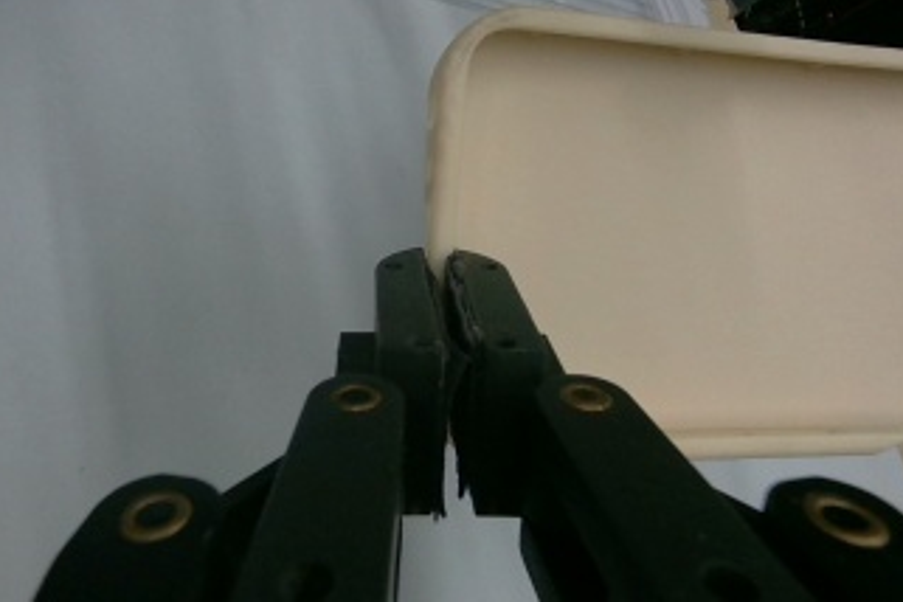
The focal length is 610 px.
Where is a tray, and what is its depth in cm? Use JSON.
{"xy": [715, 184], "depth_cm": 10.3}
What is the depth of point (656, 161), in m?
0.100
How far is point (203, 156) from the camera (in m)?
0.195
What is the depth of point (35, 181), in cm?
16.7
